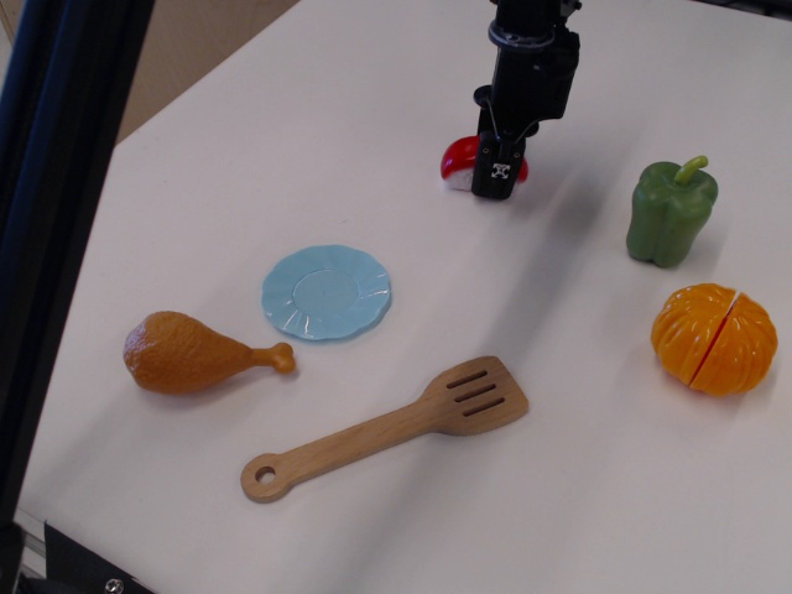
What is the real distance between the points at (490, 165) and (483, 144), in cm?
1.5
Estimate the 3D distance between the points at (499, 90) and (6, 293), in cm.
36.1
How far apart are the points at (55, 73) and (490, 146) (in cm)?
34.6
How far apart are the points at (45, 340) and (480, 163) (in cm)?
35.0
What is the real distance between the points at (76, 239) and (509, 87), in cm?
34.3
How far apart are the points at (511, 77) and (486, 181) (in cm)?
7.4
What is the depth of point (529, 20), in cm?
43.8
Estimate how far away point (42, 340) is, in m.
0.184
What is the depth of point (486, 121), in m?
0.527
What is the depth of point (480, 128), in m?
0.531
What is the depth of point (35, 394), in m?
0.189
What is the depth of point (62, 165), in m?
0.169
